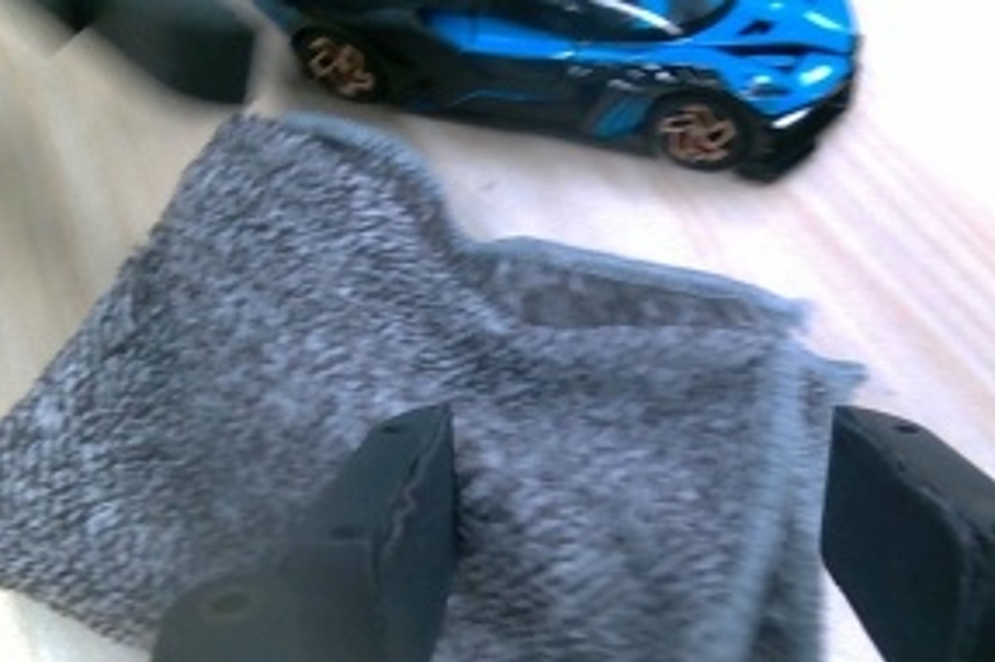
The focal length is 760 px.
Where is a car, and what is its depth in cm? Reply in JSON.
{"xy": [708, 81], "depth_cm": 16.5}
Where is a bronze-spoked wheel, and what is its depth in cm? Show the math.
Pixel: (341, 64)
Opposite edges: (297, 42), (387, 87)
Span in the image = √((387 − 297)² + (87 − 42)²) = 101 px
Real span ≈ 2.4 cm
Depth = focal length × real span ÷ span in the image = 760 × 2.4 ÷ 101 = 18.1 cm
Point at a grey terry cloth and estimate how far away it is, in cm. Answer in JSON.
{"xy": [306, 313], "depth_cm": 12.5}
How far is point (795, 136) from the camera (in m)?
0.17
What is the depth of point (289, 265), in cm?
12.8
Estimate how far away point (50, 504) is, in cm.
12.4
